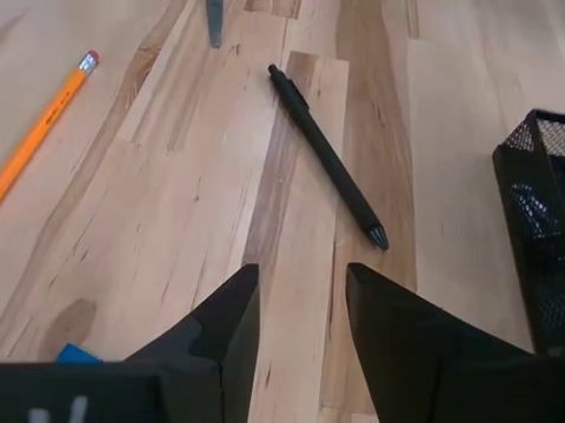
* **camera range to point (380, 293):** 3.3 in.
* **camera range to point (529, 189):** 8.1 in.
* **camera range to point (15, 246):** 6.8 in.
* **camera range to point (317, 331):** 6.7 in.
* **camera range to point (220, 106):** 9.4 in.
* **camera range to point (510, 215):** 8.5 in.
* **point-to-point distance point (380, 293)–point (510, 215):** 6.7 in.
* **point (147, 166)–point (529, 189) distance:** 8.1 in.
